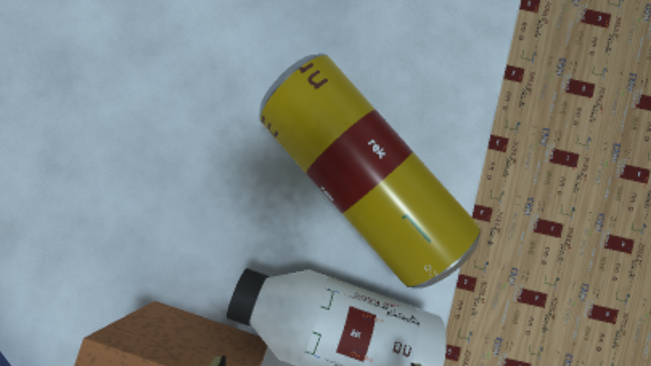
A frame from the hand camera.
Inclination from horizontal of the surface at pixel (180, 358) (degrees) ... 90
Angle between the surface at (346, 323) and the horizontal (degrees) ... 24
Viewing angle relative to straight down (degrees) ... 5
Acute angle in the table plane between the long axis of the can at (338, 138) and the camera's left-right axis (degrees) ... 49
